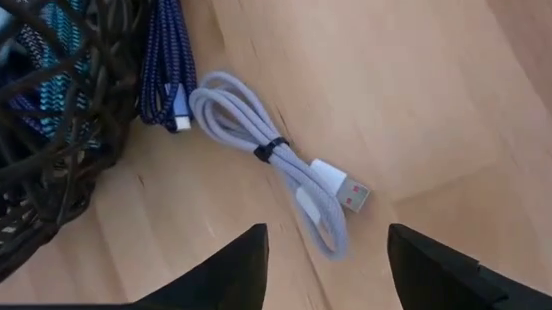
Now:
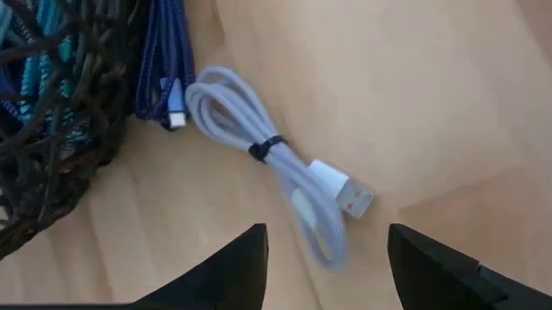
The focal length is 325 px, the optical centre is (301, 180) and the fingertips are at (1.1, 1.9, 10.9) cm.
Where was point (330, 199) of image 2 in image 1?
[331, 196]
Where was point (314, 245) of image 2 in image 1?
[317, 237]
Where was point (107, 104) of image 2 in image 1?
[116, 112]
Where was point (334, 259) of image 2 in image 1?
[337, 249]
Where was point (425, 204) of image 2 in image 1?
[416, 197]
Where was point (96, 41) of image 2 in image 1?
[108, 54]
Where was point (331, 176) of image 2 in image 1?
[331, 174]
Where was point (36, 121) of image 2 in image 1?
[60, 135]
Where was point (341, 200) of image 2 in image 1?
[341, 195]
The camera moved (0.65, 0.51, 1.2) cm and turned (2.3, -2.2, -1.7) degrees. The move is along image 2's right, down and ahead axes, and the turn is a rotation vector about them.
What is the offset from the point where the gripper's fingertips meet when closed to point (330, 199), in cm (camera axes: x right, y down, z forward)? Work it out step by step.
Same point in image 1: (331, 196)
Lens distortion: small
Corrected for the turn = (331, 196) rotated by (-2.3, 2.2, 1.7) degrees = (343, 210)
Parallax in x = 343 - 330 = 13 px
Pixels from centre = 343 - 301 = 42 px
Depth = (focal length * move right - pixels from centre * move ahead) / parallax = (325 * 0.65 - 42 * 1.2) / 13 = (211.25 - 50.4) / 13 = 160.85 / 13 = 12.4 cm
Right of the camera = (x - centre x) * depth / focal length = (330 - 301) * 12.4 / 325 = 1.1 cm
Down from the camera = (y - centre y) * depth / focal length = (199 - 180) * 12.4 / 325 = 0.7 cm
From the fingertips = (right, down, depth) - fingertips = (1.1, 0.7, 12.4) - (1.1, 1.9, 10.9) = (0.0, -1.2, 1.5) cm
Between the fingers? no
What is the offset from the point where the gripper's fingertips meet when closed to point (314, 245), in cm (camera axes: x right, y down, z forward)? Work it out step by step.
Same point in image 1: (317, 237)
Lens distortion: small
Corrected for the turn = (317, 237) rotated by (-2.3, 2.2, 1.7) degrees = (328, 251)
Parallax in x = 328 - 314 = 14 px
Pixels from centre = 328 - 301 = 27 px
Depth = (focal length * move right - pixels from centre * move ahead) / parallax = (325 * 0.65 - 27 * 1.2) / 14 = (211.25 - 32.4) / 14 = 178.85 / 14 = 12.8 cm
Right of the camera = (x - centre x) * depth / focal length = (314 - 301) * 12.8 / 325 = 0.5 cm
Down from the camera = (y - centre y) * depth / focal length = (245 - 180) * 12.8 / 325 = 2.6 cm
From the fingertips = (right, down, depth) - fingertips = (0.5, 2.6, 12.8) - (1.1, 1.9, 10.9) = (-0.6, 0.7, 1.9) cm
Between the fingers? no
